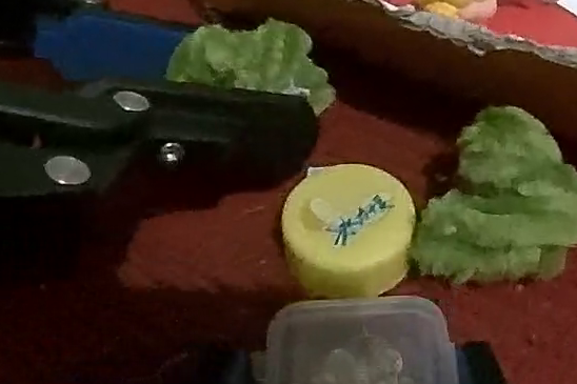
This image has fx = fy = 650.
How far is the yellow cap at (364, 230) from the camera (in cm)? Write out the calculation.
True span ≈ 2.7 cm
Edge pixels: (282, 230), (414, 230)
Span in pixels = 414 - 282 = 132 px
Depth = focal length × true span / span in pixels = 650 × 2.7 / 132 = 13.3 cm
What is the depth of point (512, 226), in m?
0.125
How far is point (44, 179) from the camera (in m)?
0.098
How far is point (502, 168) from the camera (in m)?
0.127
